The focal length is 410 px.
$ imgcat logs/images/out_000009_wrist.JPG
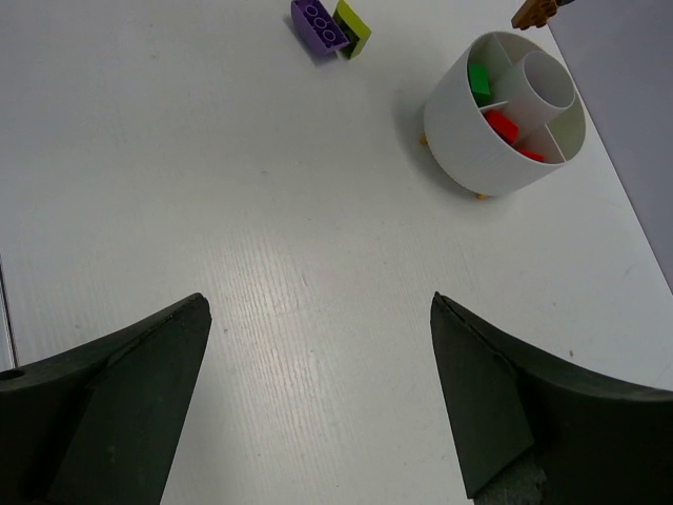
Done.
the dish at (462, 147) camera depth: 39.1 centimetres
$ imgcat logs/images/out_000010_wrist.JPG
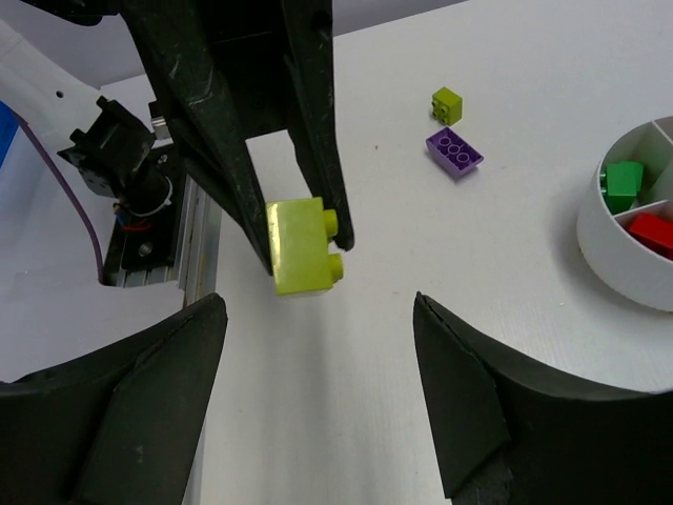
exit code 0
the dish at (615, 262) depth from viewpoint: 32.6 centimetres
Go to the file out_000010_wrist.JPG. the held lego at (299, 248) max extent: 3.1 centimetres
